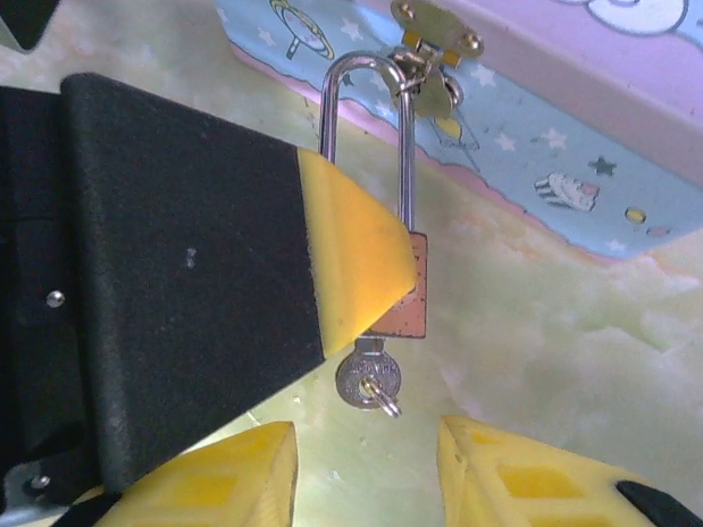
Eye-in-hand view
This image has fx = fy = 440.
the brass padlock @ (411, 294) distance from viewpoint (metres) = 0.10
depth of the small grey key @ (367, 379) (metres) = 0.10
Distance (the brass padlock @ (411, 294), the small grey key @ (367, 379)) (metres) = 0.02
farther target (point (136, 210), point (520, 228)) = point (520, 228)
